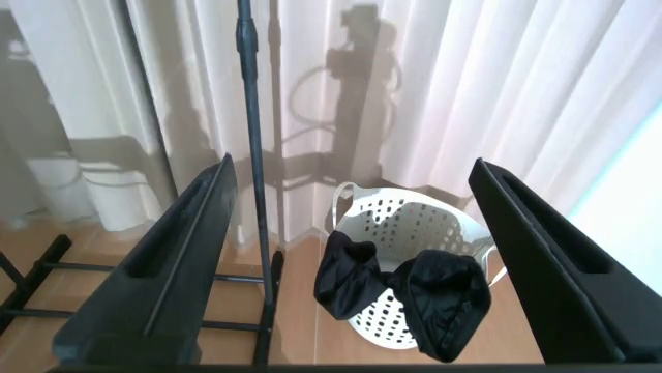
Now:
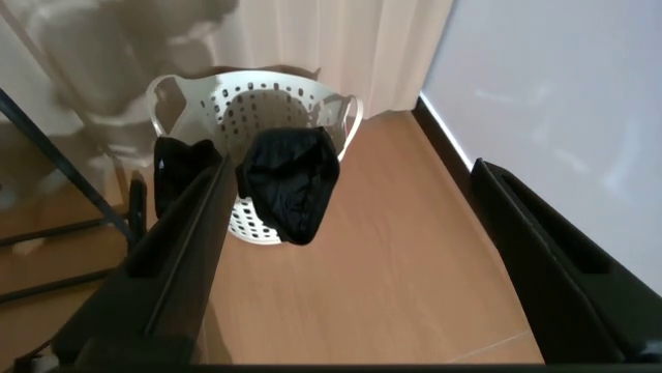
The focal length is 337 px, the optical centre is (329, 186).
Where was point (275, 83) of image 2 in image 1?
[425, 205]
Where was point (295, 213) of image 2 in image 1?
[439, 330]
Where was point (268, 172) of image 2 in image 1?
[419, 284]
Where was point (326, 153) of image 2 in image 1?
[477, 283]
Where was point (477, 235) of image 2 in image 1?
out of view
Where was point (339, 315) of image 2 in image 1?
out of view
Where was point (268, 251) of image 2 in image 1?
[378, 349]
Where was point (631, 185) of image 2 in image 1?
out of view
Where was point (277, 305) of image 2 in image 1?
out of view
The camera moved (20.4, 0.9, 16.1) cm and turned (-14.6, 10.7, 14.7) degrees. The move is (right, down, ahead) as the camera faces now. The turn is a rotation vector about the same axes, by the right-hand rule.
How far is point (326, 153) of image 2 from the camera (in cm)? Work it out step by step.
Same point in image 1: (477, 283)
Lens distortion: small
With the camera's turn undone = (477, 283) rotated by (14.6, -10.7, -14.7) degrees = (412, 163)
Disparity in x = 412 - 326 = 86 px
Pixels from centre = 412 - 329 = 83 px
Depth = (focal length * move right - pixels from centre * move ahead) / disparity = (337 * 20.4 - 83 * 16.1) / 86 = (6874.8 - 1336.3) / 86 = 5538.5 / 86 = 64.4 cm
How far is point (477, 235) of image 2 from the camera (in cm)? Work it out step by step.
Same point in image 1: out of view, so can't triangulate
Depth ~ 99.8 cm
